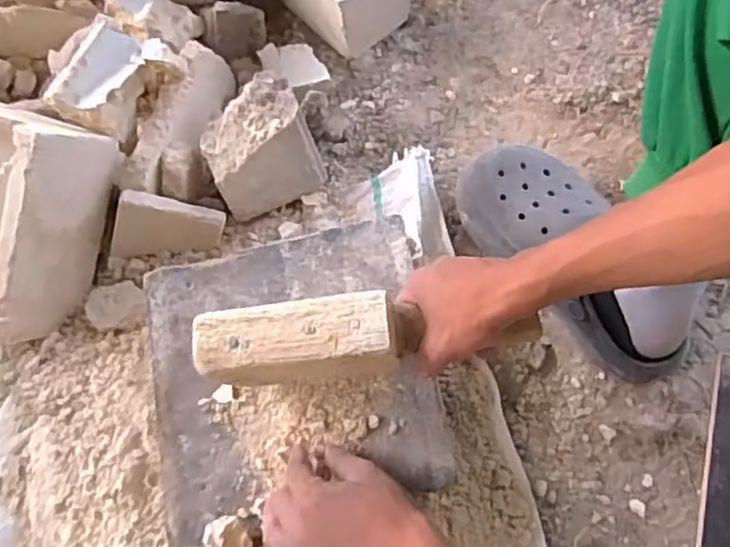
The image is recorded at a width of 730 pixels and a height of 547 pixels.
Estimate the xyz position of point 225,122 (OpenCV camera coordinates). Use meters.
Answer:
(-0.134, -0.151, 0.698)

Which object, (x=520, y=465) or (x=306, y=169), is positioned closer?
(x=520, y=465)

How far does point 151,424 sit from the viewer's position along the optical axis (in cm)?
64.5

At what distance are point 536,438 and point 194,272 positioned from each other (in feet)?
1.16

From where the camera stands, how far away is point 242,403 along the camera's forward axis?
2.026 feet

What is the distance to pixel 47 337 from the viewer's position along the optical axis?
71.3 cm

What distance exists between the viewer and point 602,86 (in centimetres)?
73.3

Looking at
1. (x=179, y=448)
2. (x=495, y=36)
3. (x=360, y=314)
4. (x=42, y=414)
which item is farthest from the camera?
(x=495, y=36)

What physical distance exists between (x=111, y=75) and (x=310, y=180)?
0.696 ft

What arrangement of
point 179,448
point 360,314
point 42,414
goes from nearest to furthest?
1. point 360,314
2. point 179,448
3. point 42,414

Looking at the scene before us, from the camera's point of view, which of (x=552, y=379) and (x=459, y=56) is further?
(x=459, y=56)

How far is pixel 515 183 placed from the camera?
0.64 m

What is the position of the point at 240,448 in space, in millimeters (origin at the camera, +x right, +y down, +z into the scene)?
(-101, 146, 608)

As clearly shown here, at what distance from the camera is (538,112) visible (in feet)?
2.42

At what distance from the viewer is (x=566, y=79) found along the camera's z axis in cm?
74.7

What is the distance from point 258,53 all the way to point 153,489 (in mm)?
457

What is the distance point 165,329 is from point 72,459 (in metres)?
0.14

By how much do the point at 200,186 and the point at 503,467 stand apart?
0.41m

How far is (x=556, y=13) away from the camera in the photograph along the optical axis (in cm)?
77.7

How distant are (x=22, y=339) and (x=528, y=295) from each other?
0.49m

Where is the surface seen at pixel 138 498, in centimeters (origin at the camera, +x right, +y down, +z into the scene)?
(-18.5, 18.8, 62.0)

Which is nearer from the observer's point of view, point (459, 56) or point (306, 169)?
point (306, 169)

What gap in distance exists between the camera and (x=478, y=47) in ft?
2.57
